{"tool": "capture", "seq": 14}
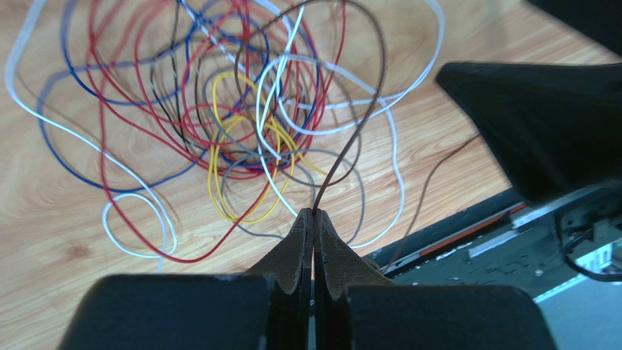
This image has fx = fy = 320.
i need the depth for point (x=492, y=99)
about 5.6 inches
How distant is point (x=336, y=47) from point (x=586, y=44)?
about 8.9 inches
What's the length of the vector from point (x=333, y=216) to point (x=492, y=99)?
about 6.5 inches
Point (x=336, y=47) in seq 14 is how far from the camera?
about 9.0 inches
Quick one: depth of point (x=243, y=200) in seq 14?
about 10.0 inches
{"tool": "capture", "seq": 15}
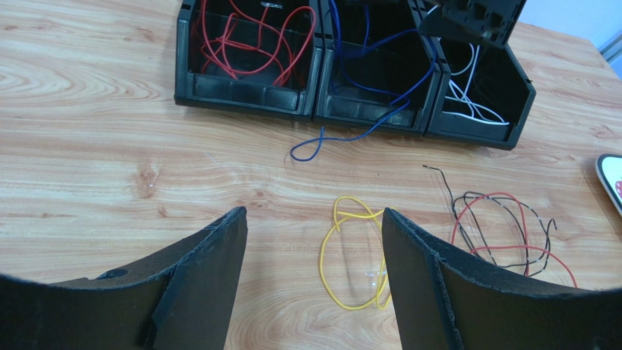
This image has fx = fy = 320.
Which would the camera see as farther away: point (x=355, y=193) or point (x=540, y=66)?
point (x=540, y=66)
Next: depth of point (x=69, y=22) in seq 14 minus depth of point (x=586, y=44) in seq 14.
about -3.2 inches
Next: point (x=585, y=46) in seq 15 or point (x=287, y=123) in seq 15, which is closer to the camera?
point (x=287, y=123) in seq 15
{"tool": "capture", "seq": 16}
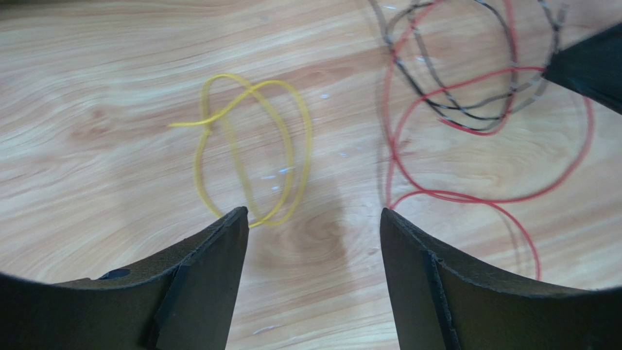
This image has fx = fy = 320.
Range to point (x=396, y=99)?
about 8.2 inches
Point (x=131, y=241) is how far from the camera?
about 7.8 inches
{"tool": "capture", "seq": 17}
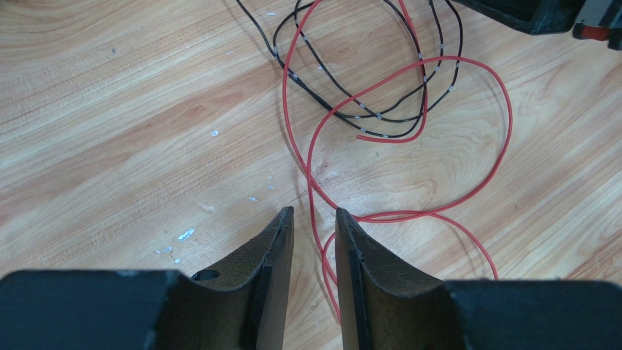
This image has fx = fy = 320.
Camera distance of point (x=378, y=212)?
about 7.1 inches
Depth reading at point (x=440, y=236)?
about 7.3 inches
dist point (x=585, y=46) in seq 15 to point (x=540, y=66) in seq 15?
about 8.3 inches
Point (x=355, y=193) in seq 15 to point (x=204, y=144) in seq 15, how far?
about 5.8 inches
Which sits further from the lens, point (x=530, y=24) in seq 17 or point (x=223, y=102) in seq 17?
point (x=223, y=102) in seq 17
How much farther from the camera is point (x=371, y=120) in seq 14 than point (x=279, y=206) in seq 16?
2.0 inches
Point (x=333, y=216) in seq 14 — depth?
about 10.9 inches
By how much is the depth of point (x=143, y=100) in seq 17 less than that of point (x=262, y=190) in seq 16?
1.7 inches
